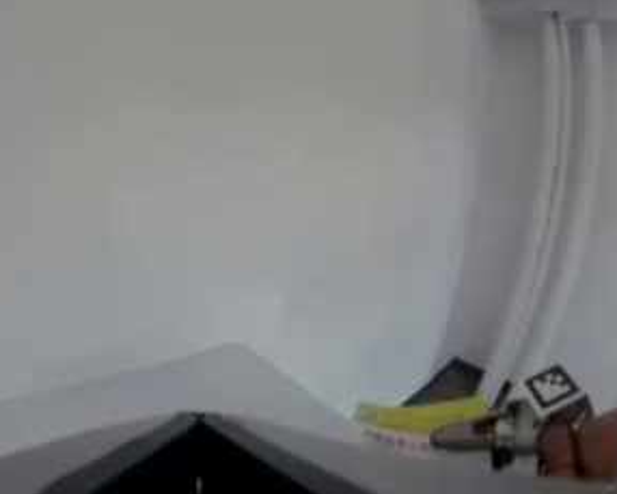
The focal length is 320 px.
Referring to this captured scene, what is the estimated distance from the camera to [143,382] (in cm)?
41.5

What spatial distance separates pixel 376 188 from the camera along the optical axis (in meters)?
0.830

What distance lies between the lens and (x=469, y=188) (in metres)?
1.382

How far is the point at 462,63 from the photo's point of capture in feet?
3.731

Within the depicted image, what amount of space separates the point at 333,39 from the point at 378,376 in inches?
40.02

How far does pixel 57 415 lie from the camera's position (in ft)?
0.987

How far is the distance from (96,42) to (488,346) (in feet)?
7.570

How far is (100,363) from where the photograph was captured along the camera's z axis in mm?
392

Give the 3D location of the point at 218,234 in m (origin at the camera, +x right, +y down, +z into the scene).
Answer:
(-0.140, -0.022, 0.509)

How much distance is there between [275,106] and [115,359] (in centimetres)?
49.0

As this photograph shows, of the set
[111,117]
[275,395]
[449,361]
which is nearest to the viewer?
[111,117]

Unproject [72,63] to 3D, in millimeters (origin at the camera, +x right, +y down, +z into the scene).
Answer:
(-260, -230, 290)

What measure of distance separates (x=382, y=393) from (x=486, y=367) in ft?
3.829

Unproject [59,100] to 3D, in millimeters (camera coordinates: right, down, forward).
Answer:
(-276, -183, 289)

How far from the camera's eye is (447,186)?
118.4 cm

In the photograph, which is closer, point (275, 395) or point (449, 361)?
point (275, 395)

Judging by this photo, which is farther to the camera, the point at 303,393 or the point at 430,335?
the point at 430,335

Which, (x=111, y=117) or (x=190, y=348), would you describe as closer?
(x=111, y=117)

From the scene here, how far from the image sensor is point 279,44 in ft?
1.710

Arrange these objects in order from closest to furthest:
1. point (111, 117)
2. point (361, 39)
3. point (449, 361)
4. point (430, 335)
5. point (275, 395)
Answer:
point (111, 117), point (275, 395), point (361, 39), point (430, 335), point (449, 361)

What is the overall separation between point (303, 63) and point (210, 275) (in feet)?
1.358

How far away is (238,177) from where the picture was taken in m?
0.514

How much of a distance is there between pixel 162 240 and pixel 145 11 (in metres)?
0.322
